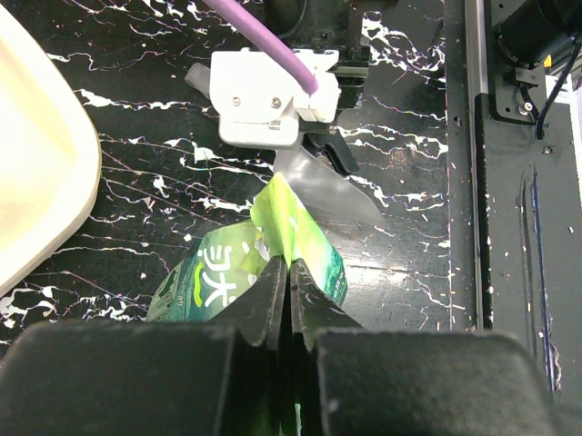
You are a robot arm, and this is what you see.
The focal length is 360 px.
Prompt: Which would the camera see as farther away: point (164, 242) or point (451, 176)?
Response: point (451, 176)

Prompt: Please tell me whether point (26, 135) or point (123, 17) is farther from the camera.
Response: Point (123, 17) sits farther back.

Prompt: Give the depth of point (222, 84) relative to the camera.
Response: The depth is 0.172 meters.

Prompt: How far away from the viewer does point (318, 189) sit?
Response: 0.346 meters.

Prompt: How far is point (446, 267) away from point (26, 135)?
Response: The distance is about 0.355 meters.

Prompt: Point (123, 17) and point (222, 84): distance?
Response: Best guess: 0.256 meters.

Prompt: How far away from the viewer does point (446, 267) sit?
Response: The depth is 0.354 meters.

